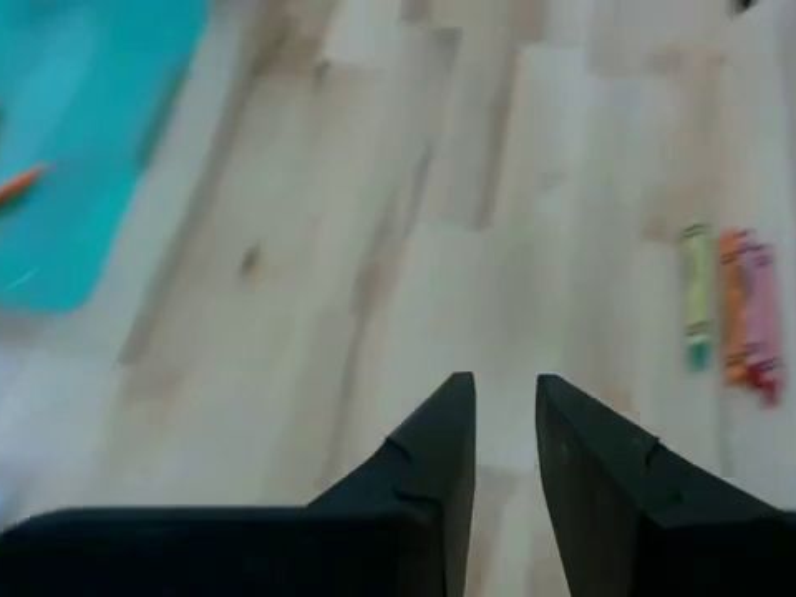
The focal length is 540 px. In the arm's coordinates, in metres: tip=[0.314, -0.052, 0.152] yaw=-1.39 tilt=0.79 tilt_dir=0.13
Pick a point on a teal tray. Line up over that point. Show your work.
Teal tray: pixel (73, 63)
Spot straight below the gripper: (465, 487)
Gap right in the image ≈ -0.257 m
Gap up in the image ≈ 0.259 m
Image right, in the arm's axes = (cos(yaw), sin(yaw)) = (cos(-1.39), sin(-1.39)) = (0.180, -0.984)
Image up, in the arm's axes = (-sin(yaw), cos(yaw)) = (0.984, 0.180)
Move = gap right × image right + gap up × image up = -0.257 × (0.180, -0.984) + 0.259 × (0.984, 0.180) = (0.209, 0.300) m
Target = tip + move = (0.314, -0.052) + (0.209, 0.300) = (0.523, 0.248) m
Distance to move = √(0.209² + 0.300²) = 0.366 m
Already lined up (within 0.02 m)? 0.366 ≥ 0.02, so no
